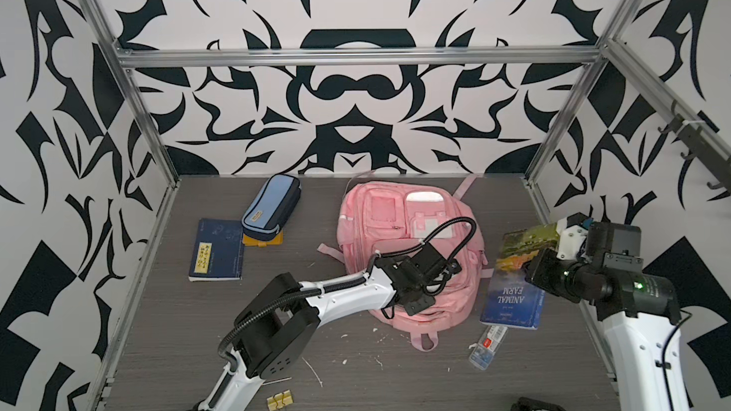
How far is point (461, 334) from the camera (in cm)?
90.2
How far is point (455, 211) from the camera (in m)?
1.091
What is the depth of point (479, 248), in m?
1.041
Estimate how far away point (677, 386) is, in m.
0.416
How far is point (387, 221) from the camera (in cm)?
105.5
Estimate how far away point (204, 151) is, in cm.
120.7
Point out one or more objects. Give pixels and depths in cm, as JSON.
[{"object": "small yellow wooden block", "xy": [275, 402], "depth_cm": 78.8}]
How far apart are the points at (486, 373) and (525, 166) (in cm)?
73.5
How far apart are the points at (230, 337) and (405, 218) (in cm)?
70.0
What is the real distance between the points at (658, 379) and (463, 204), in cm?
72.6
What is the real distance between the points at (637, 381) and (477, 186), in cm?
85.9
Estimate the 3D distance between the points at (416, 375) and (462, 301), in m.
0.200
